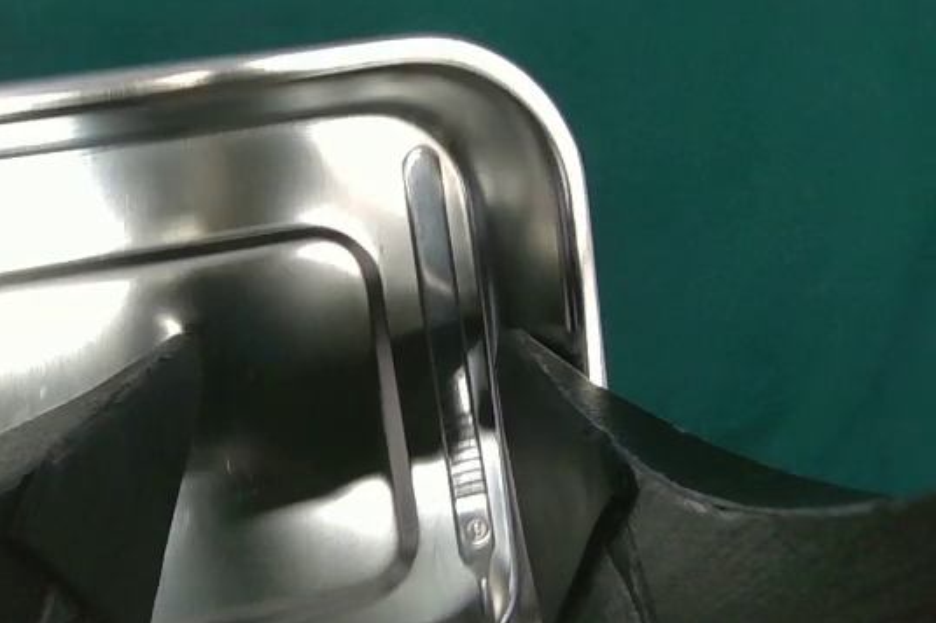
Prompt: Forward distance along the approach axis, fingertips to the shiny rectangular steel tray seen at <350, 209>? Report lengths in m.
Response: About 0.019 m.

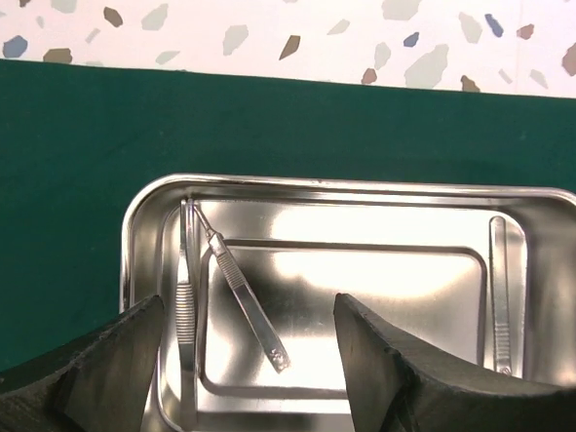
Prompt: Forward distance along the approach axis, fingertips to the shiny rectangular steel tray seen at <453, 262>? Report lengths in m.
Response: About 0.061 m.

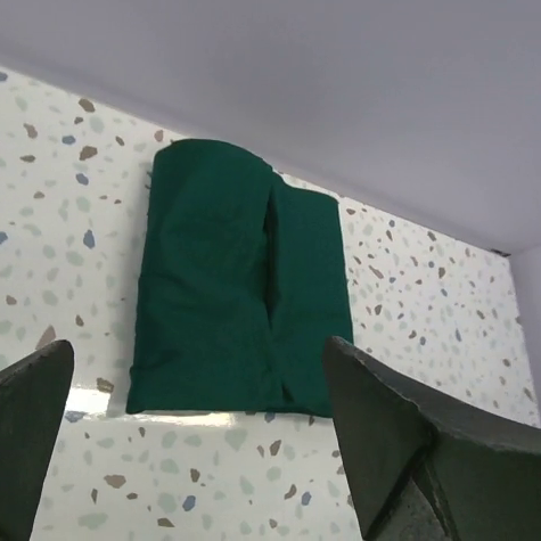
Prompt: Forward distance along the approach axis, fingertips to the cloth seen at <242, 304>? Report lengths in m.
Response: About 0.211 m.

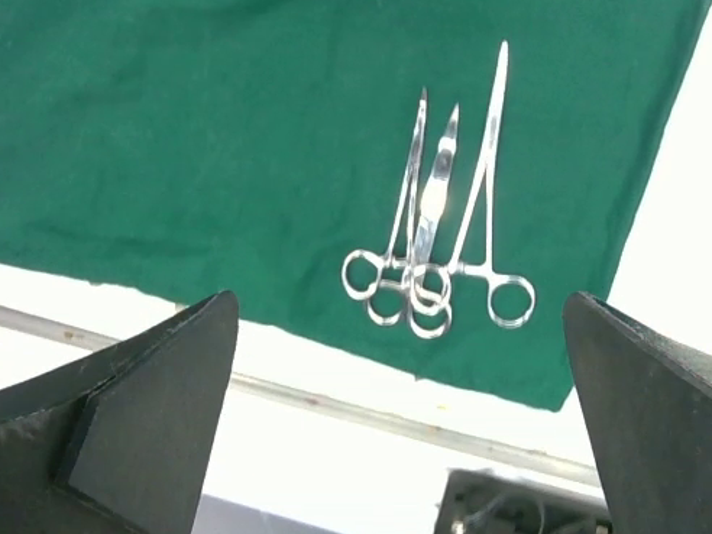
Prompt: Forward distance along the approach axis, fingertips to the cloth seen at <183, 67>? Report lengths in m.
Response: About 0.199 m.

